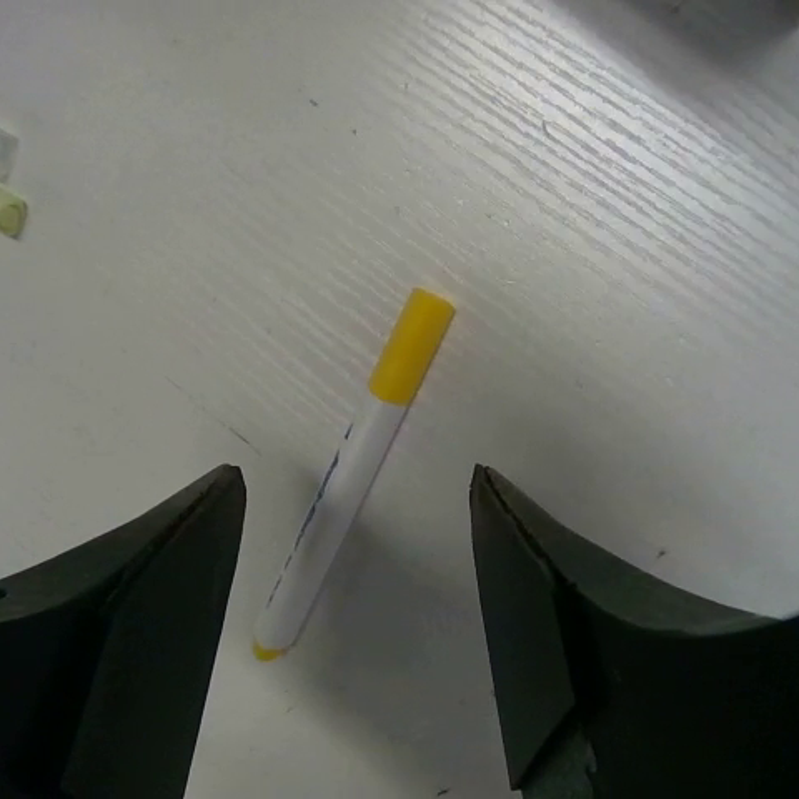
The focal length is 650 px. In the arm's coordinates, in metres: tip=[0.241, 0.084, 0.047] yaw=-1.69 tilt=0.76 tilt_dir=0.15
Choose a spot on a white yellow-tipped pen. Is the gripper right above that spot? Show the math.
White yellow-tipped pen: pixel (403, 365)
Going straight down, the gripper lands at: (393, 447)
Offset right in the picture ≈ 0.003 m
Offset up in the picture ≈ 0.024 m
Picture right, in the arm's axes = (cos(yaw), sin(yaw)) = (cos(-1.69), sin(-1.69)) = (-0.119, -0.993)
Picture up, in the arm's axes = (-sin(yaw), cos(yaw)) = (0.993, -0.119)
Move = offset right · picture right + offset up · picture up = 0.003 · (-0.119, -0.993) + 0.024 · (0.993, -0.119) = (0.023, -0.006) m
Goal = tip + move = (0.241, 0.084) + (0.023, -0.006) = (0.264, 0.078) m
Distance to move = √(0.023² + (-0.006)²) = 0.024 m
Lined up (within 0.02 m)? 0.024 ≥ 0.02, so no
